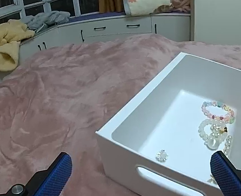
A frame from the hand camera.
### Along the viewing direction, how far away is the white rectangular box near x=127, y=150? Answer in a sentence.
The camera is separated from the white rectangular box near x=127, y=150 by 16.8cm.

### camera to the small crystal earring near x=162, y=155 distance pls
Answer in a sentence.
The camera is separated from the small crystal earring near x=162, y=155 by 27.1cm.

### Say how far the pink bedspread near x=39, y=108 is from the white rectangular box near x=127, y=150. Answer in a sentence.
In the real scene, the pink bedspread near x=39, y=108 and the white rectangular box near x=127, y=150 are separated by 39.3cm, point to point.

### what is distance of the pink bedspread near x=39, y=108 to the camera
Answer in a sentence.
The photo places the pink bedspread near x=39, y=108 at a depth of 47.4cm.

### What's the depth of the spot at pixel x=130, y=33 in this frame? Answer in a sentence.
In camera coordinates, the spot at pixel x=130, y=33 has a depth of 164.5cm.

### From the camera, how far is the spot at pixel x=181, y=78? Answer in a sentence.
The spot at pixel x=181, y=78 appears at a camera distance of 38.8cm.

